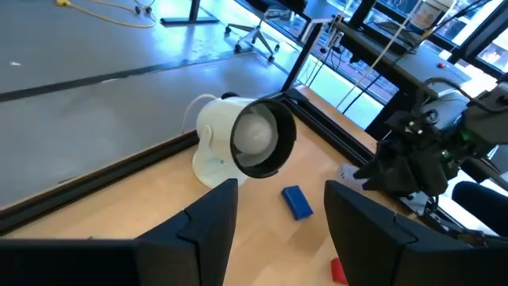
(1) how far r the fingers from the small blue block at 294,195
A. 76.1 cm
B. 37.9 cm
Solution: B
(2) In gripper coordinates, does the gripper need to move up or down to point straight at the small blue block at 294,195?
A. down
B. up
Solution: A
